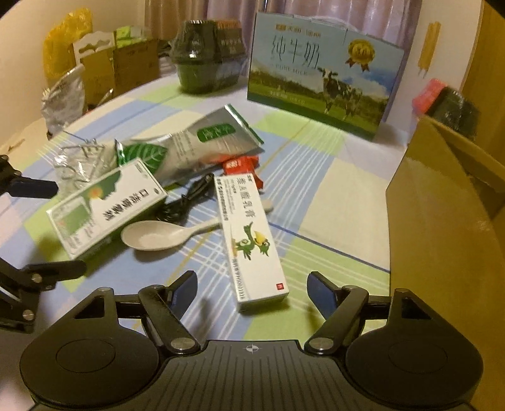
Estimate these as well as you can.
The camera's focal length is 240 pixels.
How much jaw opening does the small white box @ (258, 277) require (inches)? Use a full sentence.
To grasp the small white box @ (258, 277), the gripper must open about 1.5 inches.
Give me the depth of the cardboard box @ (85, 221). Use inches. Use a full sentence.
The distance between the lens and the cardboard box @ (85, 221) is 6.8 inches.
